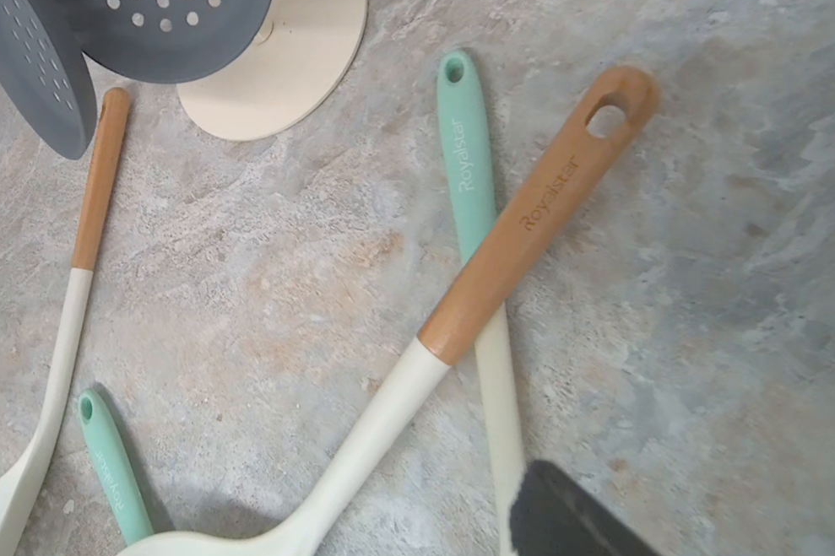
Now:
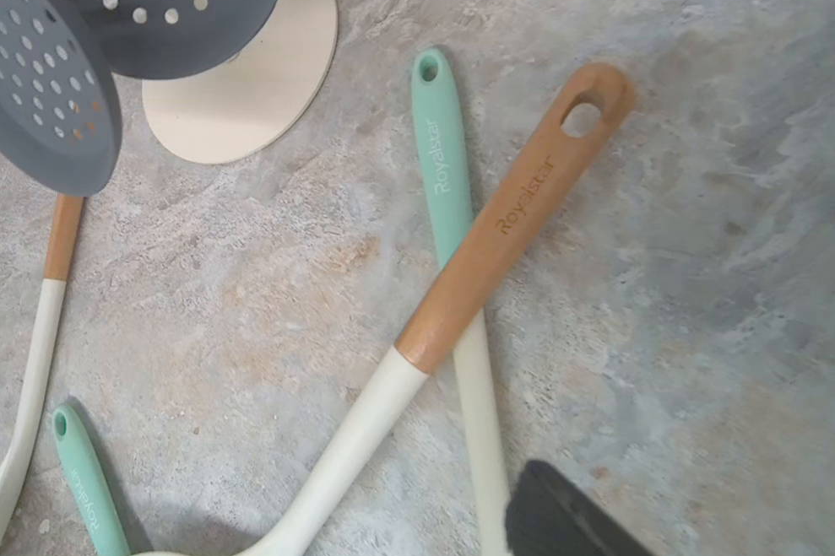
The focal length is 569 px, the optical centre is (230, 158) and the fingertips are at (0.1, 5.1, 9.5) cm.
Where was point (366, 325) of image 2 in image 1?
[389, 319]
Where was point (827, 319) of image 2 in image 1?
out of view
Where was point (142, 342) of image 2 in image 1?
[167, 331]
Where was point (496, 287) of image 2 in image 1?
[517, 283]
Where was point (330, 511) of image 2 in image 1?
[350, 497]
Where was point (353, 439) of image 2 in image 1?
[374, 429]
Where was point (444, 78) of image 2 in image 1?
[470, 79]
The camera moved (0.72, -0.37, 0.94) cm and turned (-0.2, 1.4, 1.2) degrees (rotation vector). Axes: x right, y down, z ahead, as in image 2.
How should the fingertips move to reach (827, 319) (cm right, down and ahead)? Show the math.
Same point in image 1: out of view, so can't triangulate
Estimated depth ≈ 18.6 cm
Right of the camera ≈ 19.6 cm
Down from the camera ≈ 4.9 cm
Offset = (right, down, depth) − fingertips = (19.6, 4.9, 18.6) − (0.1, 5.1, 9.5) = (19.5, -0.2, 9.1) cm
Between the fingers? no
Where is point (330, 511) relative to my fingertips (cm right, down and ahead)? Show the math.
Same point in image 1: (350, 497)
Lens distortion: small
With the camera's turn undone = (350, 497) rotated by (0.2, -1.4, -1.2) degrees = (342, 490)
Parallax in y = 490 − 511 = -21 px
Pixels from centre = 490 − 158 = 332 px
Depth = (focal length × move down − pixels from centre × move ahead) / parallax = (569 × (-0.37) − 332 × 0.94) / (-21) = (-210.53 − 312.08) / (-21) = -522.61 / (-21) = 24.9 cm
Right of the camera ≈ 4.4 cm
Down from the camera ≈ 14.4 cm
Offset = (right, down, depth) − fingertips = (4.4, 14.4, 24.9) − (0.1, 5.1, 9.5) = (4.3, 9.3, 15.4) cm
Between the fingers? no
